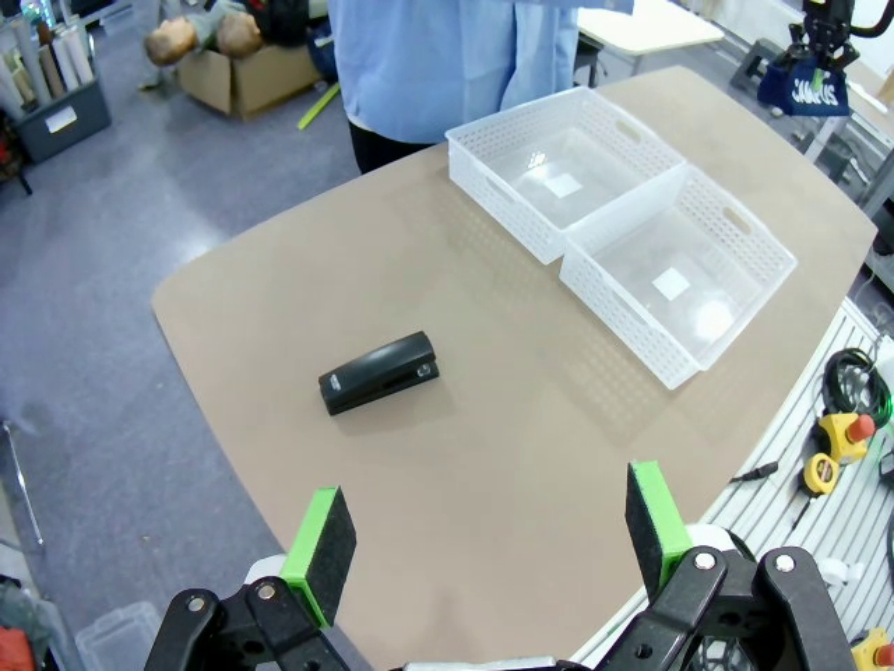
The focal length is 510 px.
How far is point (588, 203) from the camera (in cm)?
68.5
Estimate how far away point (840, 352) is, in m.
0.753
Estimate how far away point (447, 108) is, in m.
0.720
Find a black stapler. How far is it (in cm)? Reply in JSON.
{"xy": [401, 364], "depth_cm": 47.9}
